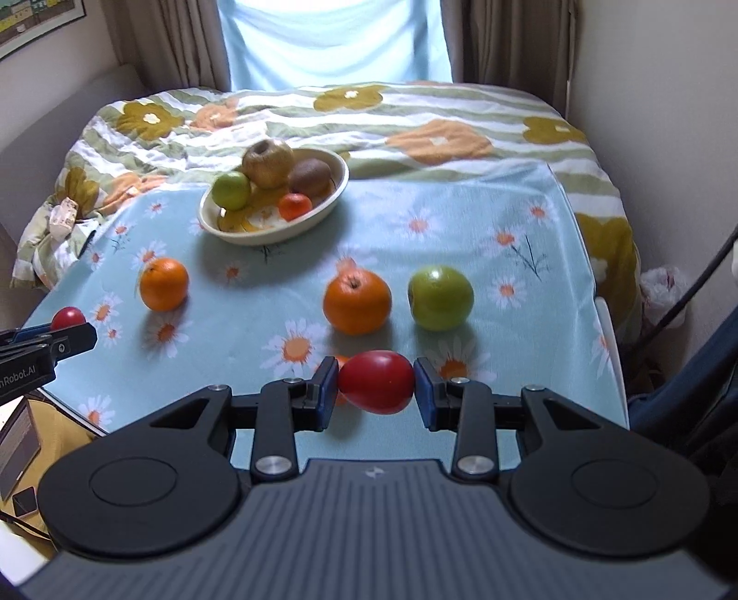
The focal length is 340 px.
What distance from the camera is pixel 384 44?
133.7 cm

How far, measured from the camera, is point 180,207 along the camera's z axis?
470 mm

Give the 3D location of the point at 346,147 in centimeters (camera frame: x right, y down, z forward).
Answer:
(-7.3, -37.4, 89.5)

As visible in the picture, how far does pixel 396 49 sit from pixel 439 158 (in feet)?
3.196

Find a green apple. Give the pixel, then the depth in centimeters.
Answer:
(440,297), 26.2 centimeters

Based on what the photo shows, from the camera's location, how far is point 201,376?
0.279m

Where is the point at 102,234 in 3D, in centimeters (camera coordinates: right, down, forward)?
(-43.1, -7.9, 42.0)

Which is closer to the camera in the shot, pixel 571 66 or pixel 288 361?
pixel 288 361

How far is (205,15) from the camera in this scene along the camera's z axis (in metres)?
1.126

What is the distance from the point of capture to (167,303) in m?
0.315

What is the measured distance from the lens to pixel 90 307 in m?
0.349

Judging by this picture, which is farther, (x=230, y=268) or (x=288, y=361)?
(x=230, y=268)

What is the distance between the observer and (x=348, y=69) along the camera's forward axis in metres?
1.443

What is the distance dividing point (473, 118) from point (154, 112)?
4.250 ft

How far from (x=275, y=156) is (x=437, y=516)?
43.8 cm

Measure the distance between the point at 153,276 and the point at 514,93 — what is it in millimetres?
1376

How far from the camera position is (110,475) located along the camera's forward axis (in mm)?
42

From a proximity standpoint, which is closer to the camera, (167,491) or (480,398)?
(167,491)
